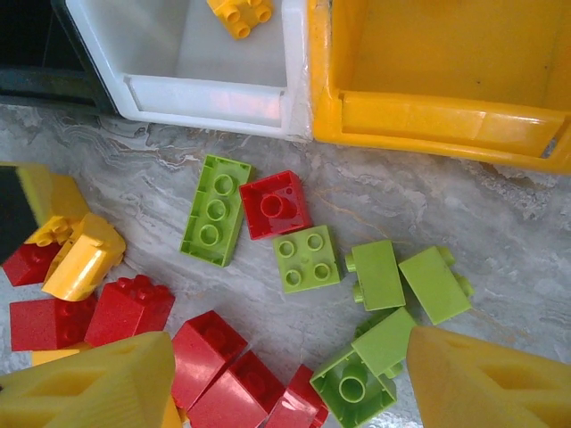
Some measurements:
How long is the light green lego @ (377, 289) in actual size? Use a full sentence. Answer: The span of the light green lego @ (377, 289) along its longest direction is 32 mm.
